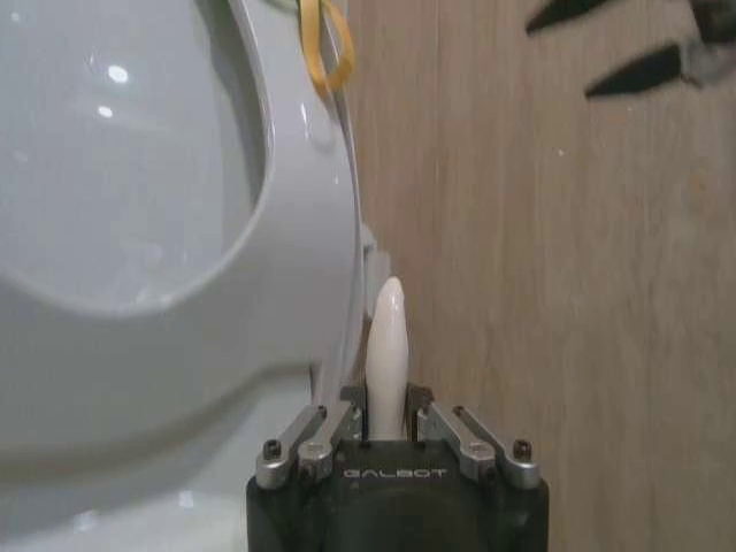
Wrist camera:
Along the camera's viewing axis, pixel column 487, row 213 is 616 mm out.
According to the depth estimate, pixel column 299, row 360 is 313 mm from the camera.
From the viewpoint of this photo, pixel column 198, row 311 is 248 mm away.
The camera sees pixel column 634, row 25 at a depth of 482 mm.
